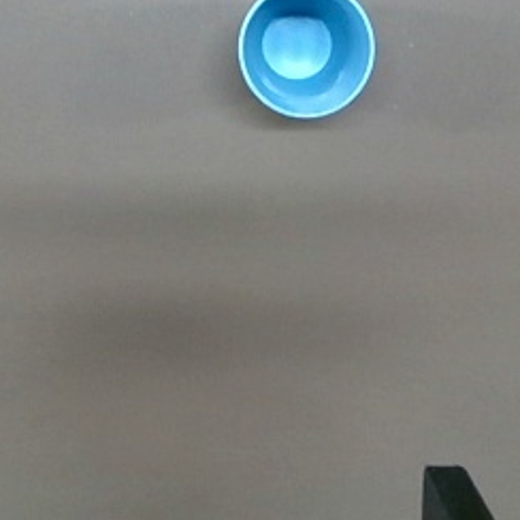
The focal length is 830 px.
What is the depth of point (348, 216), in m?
0.608
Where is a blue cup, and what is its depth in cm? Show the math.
Position in the image: (305, 41)
Opposite edges: (239, 49), (374, 49)
Span in pixels = 374 - 239 = 135 px
True span: about 9.0 cm
Distance from the camera = focal length * true span / span in pixels = 830 * 9.0 / 135 = 55.3 cm
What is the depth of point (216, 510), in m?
0.656
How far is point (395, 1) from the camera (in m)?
0.577
